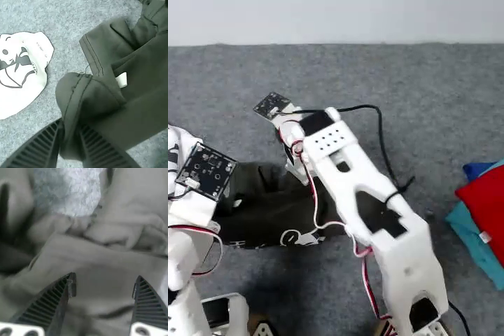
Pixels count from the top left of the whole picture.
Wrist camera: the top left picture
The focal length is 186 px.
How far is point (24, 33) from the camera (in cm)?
33.9
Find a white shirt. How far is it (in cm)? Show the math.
Location: (3, 83)
Opposite edges: (3, 33), (11, 115)
Span in pixels = sqrt((11 - 3)**2 + (115 - 33)**2) = 82 px
Real span ~ 14.4 cm
Distance from the camera = focal length * real span / span in pixels = 186 * 14.4 / 82 = 32.7 cm
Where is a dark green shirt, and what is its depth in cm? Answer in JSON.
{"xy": [155, 74], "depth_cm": 22.9}
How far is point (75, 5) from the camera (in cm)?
31.3
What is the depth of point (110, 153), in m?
0.096
